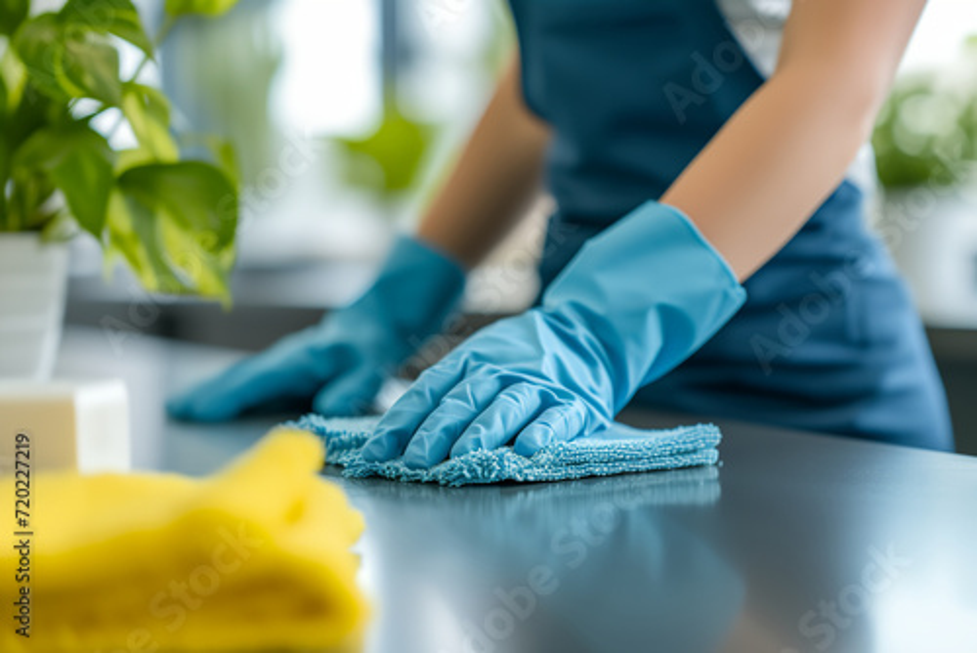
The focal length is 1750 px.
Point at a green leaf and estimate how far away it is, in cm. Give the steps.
Position in the image: (182, 223)
Endpoints: (159, 165), (213, 296)
Size in the image = √((213 − 159)² + (296 − 165)²) = 142 px
True size ≈ 9.5 cm
Depth = focal length × true size / size in the image = 1750 × 9.5 / 142 = 117.1 cm
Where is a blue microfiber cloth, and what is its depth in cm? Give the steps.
Position in the image: (536, 466)
Endpoints: (297, 427), (716, 454)
Size in the image = √((716 − 297)² + (454 − 427)²) = 420 px
True size ≈ 24.4 cm
Depth = focal length × true size / size in the image = 1750 × 24.4 / 420 = 101.7 cm
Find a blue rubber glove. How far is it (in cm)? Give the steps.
Position in the image: (571, 347)
Endpoints: (368, 460), (720, 257)
Size in the image = √((720 − 368)² + (460 − 257)²) = 406 px
True size ≈ 25.6 cm
Depth = focal length × true size / size in the image = 1750 × 25.6 / 406 = 110.3 cm
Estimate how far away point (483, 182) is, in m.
1.560
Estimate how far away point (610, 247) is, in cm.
113.1
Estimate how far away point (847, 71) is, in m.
1.161
